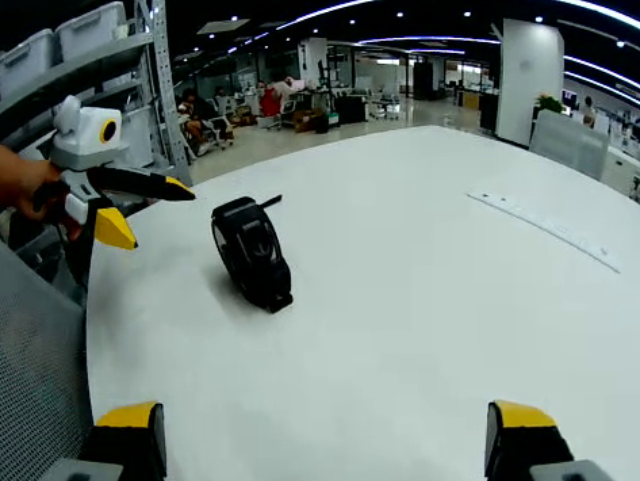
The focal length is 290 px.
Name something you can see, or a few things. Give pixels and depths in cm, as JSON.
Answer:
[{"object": "tape measure", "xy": [252, 254], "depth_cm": 23.4}]

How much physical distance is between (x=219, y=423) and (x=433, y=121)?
5.291 meters

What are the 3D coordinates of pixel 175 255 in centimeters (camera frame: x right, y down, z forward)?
(-19.4, 1.6, 35.1)

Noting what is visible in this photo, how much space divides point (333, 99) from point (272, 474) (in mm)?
5119

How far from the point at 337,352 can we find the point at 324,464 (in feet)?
0.289

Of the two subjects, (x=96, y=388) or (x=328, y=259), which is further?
(x=328, y=259)

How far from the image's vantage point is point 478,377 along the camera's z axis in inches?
6.72

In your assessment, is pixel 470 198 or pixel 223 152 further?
pixel 223 152

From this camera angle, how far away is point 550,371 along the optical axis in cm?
15.8

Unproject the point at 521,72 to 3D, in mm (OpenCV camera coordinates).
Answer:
(3372, -3024, 3381)

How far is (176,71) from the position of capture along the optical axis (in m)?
5.032

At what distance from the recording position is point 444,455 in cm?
12.7

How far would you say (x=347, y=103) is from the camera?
14.957 feet

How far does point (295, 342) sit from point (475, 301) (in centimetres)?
16.8

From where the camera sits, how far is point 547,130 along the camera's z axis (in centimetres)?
107.4

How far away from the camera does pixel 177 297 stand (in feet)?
0.914

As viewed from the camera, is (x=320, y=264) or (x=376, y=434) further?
(x=320, y=264)

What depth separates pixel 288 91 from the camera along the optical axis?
4.189 m
